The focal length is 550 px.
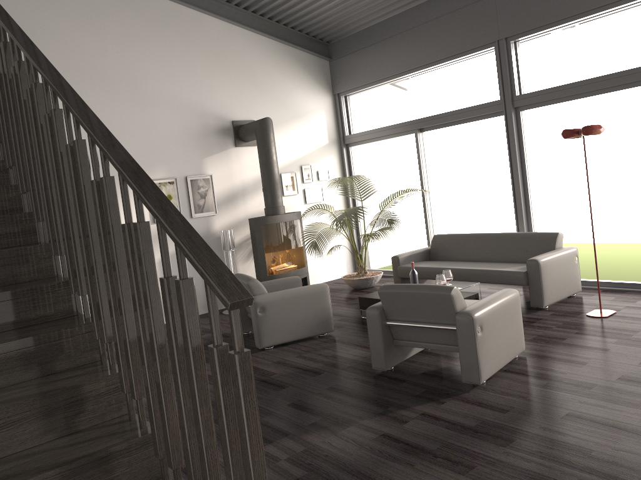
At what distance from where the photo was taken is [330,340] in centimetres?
557

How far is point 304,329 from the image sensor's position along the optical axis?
5.62 meters

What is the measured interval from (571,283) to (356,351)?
262cm

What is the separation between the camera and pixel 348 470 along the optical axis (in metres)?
2.97

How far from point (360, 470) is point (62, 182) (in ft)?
6.85

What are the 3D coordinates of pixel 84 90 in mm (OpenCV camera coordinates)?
(-2917, -1585, 6847)

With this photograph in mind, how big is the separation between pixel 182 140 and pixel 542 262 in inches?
191

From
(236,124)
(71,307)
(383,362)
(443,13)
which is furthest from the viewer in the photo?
(236,124)

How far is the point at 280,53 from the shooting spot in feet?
28.5

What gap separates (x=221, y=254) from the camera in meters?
7.94

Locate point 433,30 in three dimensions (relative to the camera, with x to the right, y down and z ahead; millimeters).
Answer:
(1542, -2573, 7568)

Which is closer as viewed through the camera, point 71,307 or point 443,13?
point 71,307

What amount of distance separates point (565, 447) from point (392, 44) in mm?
6458

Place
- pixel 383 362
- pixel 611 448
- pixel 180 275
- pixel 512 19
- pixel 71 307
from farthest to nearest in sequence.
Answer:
pixel 512 19
pixel 383 362
pixel 611 448
pixel 71 307
pixel 180 275

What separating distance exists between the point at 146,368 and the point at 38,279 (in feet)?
4.04

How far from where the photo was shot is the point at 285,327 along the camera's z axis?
554 centimetres

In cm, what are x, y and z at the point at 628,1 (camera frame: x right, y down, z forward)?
(316, -223, 568)

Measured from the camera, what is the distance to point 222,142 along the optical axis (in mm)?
8014

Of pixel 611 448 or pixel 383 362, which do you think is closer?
pixel 611 448

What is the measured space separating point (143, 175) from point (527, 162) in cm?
600

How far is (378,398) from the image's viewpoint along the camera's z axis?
3915mm

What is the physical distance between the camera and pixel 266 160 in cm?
773

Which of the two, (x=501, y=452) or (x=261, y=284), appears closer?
(x=501, y=452)
